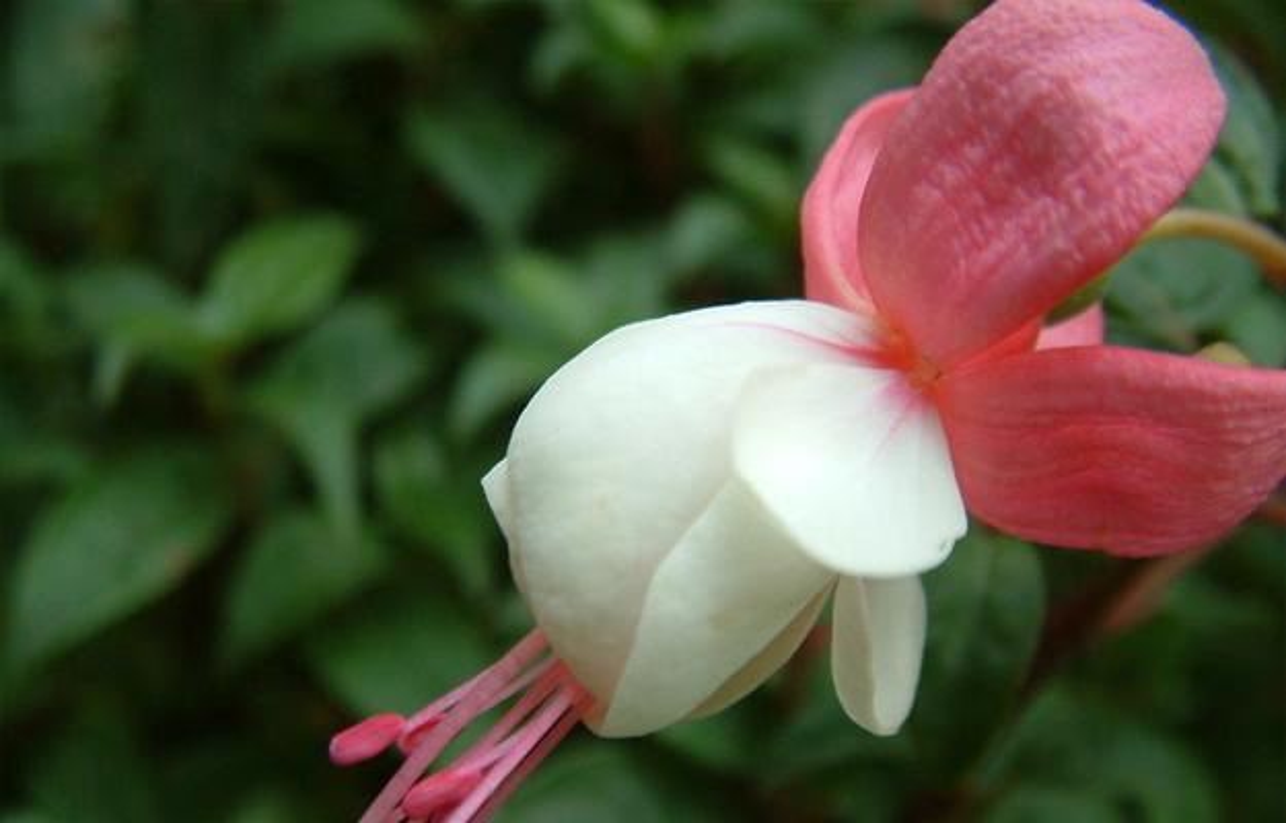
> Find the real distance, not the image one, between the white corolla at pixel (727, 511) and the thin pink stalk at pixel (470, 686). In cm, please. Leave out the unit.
2.0
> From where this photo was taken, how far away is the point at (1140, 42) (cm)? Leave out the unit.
11.9
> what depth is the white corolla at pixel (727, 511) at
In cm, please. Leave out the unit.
12.1
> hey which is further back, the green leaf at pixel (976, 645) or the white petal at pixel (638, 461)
green leaf
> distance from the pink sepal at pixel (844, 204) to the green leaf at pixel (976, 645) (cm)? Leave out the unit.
3.4
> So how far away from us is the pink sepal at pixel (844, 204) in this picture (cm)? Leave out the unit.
14.1
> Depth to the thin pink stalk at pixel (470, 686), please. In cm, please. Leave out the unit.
12.9
